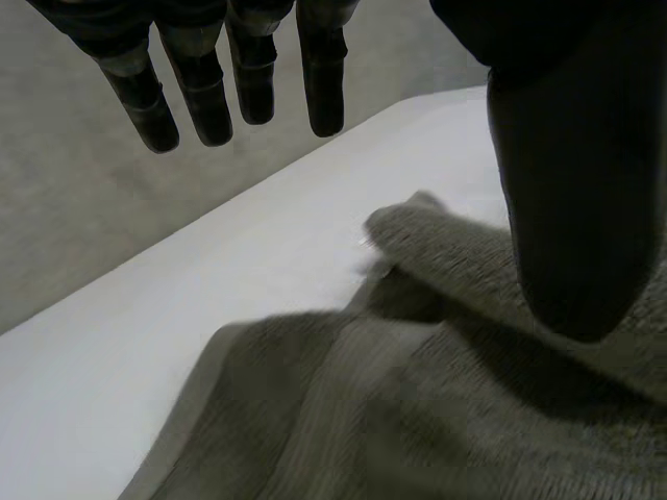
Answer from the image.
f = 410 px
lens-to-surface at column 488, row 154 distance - 511 mm
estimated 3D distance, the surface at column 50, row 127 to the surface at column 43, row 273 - 192 mm
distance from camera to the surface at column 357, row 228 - 446 mm
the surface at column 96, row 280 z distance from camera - 582 mm
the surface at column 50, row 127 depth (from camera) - 522 mm
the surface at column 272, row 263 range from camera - 443 mm
